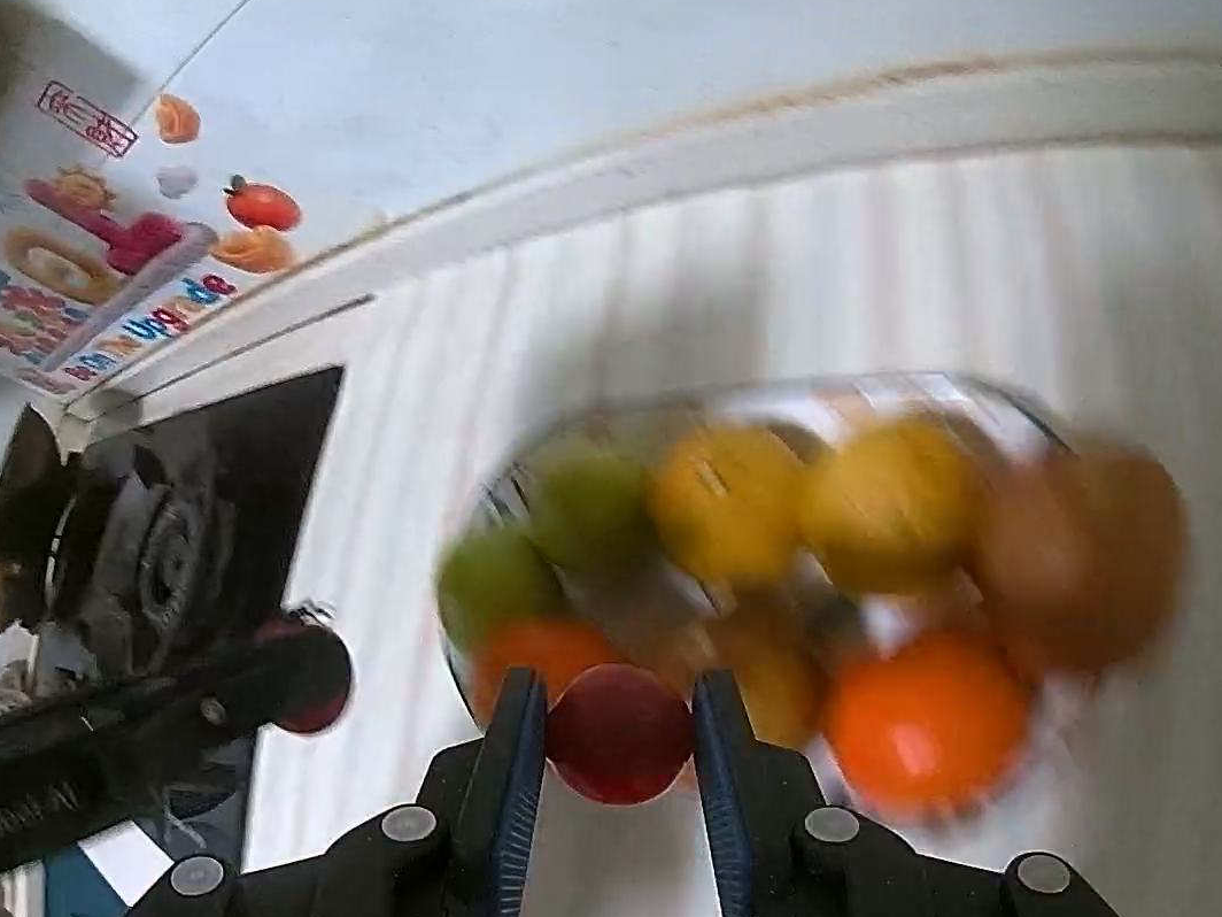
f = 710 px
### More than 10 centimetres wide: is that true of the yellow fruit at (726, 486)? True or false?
False.

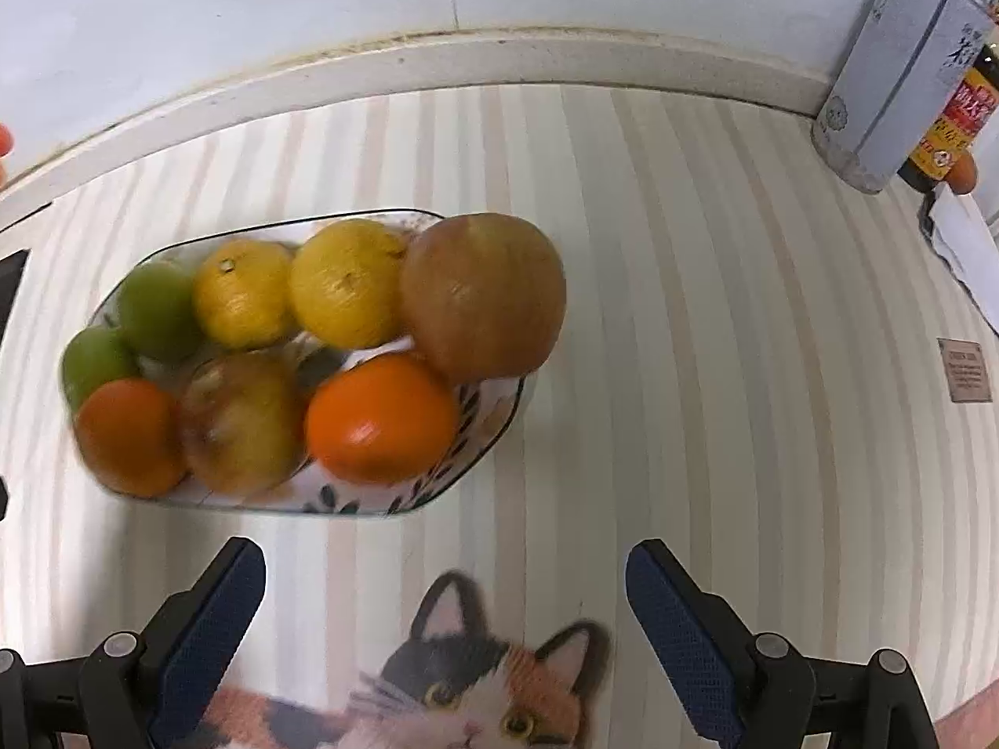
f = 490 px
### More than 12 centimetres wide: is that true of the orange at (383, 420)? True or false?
False.

